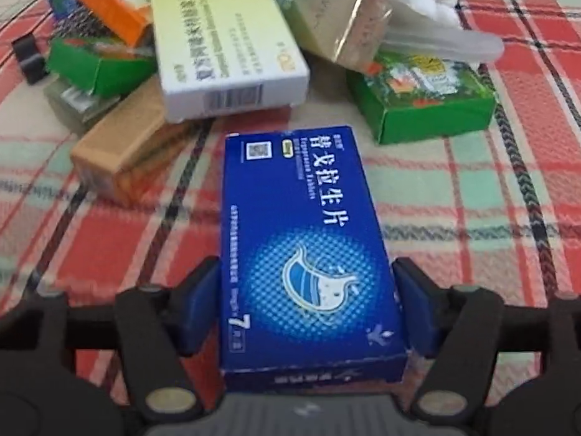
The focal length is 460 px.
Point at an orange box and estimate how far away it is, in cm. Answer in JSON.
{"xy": [111, 0], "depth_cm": 24.0}
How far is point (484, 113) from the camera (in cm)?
21.7
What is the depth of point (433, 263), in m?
0.167
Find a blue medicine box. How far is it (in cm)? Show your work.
Position in the image: (305, 225)
Endpoints: (221, 262), (387, 252)
Apparent size = sqrt((387 - 221)^2 + (262 - 252)^2) = 166 px
Actual size: about 4.9 cm
Depth = focal length * actual size / apparent size = 460 * 4.9 / 166 = 13.6 cm
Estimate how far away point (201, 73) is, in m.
0.194
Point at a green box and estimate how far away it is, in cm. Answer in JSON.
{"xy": [423, 99], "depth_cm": 21.3}
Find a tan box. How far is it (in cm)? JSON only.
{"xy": [124, 143], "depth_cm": 19.1}
